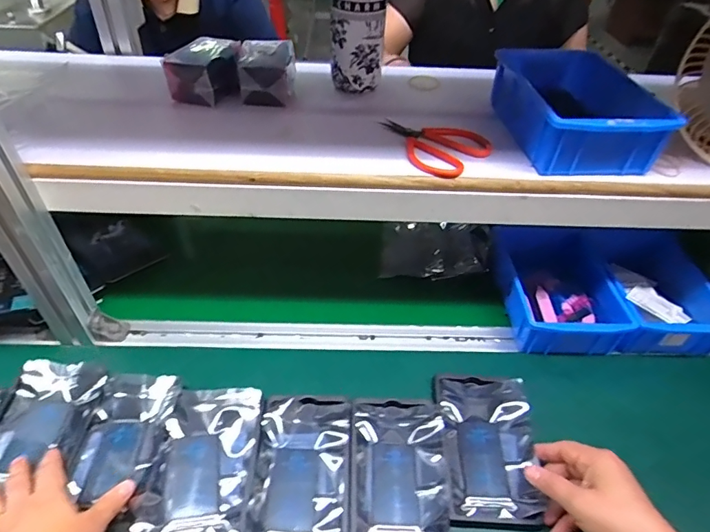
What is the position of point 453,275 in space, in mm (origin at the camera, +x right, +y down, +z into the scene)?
(144, 14, 688)

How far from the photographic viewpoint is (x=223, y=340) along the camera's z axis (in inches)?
23.57

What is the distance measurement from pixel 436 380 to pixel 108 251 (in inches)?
19.26

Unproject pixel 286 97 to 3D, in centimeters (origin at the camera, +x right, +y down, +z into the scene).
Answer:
(-8.2, -20.2, 56.2)

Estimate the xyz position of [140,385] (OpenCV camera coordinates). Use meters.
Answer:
(-0.239, 0.133, 0.520)

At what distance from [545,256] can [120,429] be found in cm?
57.4

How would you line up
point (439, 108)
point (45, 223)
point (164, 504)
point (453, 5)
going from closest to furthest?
point (164, 504)
point (45, 223)
point (439, 108)
point (453, 5)

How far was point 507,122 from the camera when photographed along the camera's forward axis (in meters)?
0.561

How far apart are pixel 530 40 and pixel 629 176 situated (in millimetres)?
620

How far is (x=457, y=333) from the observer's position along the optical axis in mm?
619

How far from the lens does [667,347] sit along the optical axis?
1.897 feet

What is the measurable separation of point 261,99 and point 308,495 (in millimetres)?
445

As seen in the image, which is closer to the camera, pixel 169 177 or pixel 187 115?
pixel 169 177

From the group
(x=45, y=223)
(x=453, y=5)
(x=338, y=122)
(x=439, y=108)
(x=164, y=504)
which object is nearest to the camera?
(x=164, y=504)

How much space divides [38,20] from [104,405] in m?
1.025

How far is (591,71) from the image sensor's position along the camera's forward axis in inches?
21.41

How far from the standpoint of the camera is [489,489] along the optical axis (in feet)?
1.506

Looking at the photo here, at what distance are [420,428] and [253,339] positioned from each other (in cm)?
23.8

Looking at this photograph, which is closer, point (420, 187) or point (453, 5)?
point (420, 187)

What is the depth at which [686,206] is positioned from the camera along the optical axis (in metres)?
0.493

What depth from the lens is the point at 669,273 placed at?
65.0 centimetres

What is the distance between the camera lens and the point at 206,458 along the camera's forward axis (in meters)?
0.467

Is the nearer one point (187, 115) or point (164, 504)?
point (164, 504)
